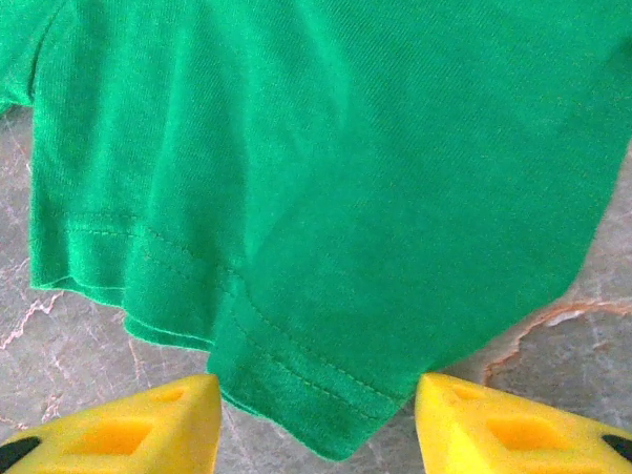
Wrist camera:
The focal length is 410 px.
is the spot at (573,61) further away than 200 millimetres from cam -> No
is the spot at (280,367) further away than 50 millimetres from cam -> Yes
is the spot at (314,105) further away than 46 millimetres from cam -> Yes
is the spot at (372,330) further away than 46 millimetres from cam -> Yes
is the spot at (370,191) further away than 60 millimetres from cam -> Yes
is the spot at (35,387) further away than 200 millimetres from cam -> No
